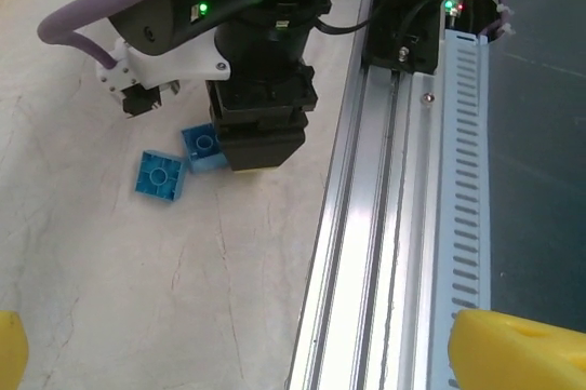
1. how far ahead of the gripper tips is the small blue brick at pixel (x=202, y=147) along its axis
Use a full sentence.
The axial distance from the jaws to the small blue brick at pixel (x=202, y=147) is 0.241m.
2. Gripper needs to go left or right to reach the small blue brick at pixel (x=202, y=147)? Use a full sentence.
Measured against the claw, the small blue brick at pixel (x=202, y=147) lies left.
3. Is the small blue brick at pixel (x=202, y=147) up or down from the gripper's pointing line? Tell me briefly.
Go down.
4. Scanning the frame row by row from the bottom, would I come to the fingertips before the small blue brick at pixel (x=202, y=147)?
Yes.
